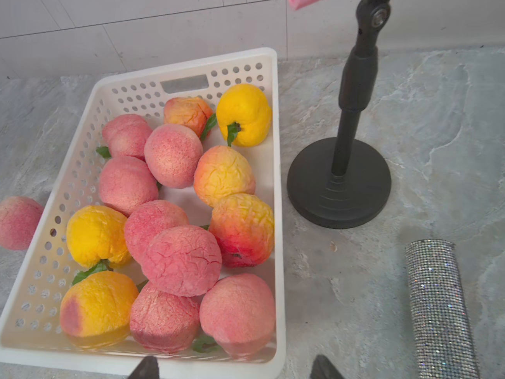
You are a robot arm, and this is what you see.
Identify whether the peaches near x=181, y=258 is left or right of the gripper in the image. Use a full sentence. -> From the hand's current position, the peaches near x=181, y=258 is to the left.
Relative to my fingertips, how far to the side is the basket near x=65, y=196 in centimeters? Use a full sentence. -> The horizontal offset in the image from the tool tip to the basket near x=65, y=196 is 20.1 centimeters to the left.
left or right for the glittery silver roll near x=444, y=333
Use a full sentence. -> Compared with the jaws, the glittery silver roll near x=444, y=333 is off to the right.
If we only count the gripper's forward direction, how far is the glittery silver roll near x=444, y=333 from the fingertips in centimeters? Use a full sentence. -> Moving straight along its axis, the tool tip reaches the level of the glittery silver roll near x=444, y=333 after 8.1 centimeters.
I'd like the distance from the camera to the basket near x=65, y=196. Give it in centimeters. Use a full sentence. -> In camera coordinates, the basket near x=65, y=196 has a depth of 30.9 centimeters.
